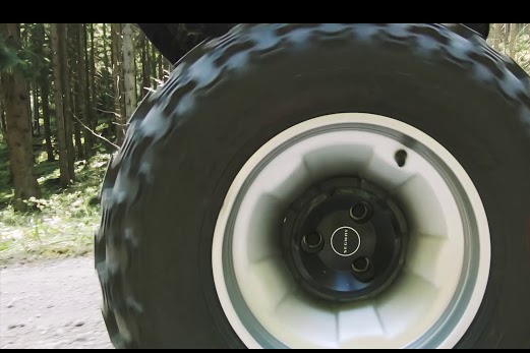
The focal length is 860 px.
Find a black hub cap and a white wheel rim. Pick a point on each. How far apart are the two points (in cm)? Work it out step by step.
Black hub cap: pixel (345, 240), depth ~ 91.8 cm
White wheel rim: pixel (430, 248), depth ~ 90.3 cm
Offset across the image ~ 9.0 cm
Depth offset = 91.8 - 90.3 = 1.5 cm
Distance = sqrt(offset across the image**2 + depth offset**2) = sqrt(9.0**2 + 1.5**2) = 9.1 cm
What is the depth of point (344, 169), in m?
0.913
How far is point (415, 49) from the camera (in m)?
0.849
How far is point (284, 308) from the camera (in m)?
0.900
